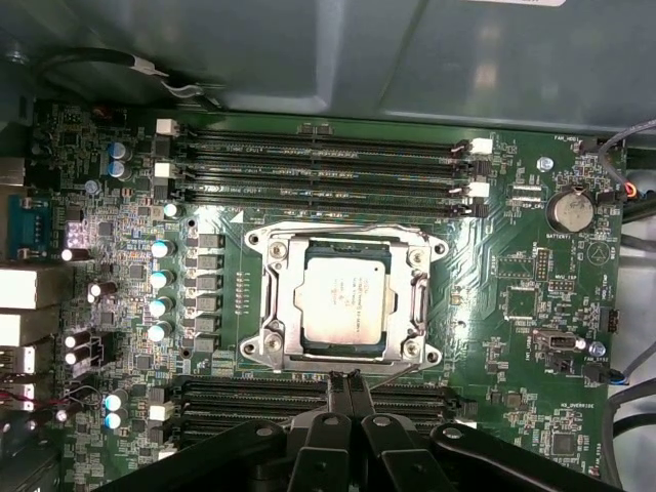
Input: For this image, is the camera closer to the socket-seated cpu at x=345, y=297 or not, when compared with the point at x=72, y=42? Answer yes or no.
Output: no
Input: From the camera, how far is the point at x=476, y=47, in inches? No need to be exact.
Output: 5 inches
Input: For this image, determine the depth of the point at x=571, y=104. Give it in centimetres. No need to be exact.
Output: 17 centimetres
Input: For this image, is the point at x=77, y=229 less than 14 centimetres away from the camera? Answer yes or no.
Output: no
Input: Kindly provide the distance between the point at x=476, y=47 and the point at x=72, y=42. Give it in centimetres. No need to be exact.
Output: 14 centimetres
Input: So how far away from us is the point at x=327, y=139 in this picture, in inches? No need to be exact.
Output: 8 inches
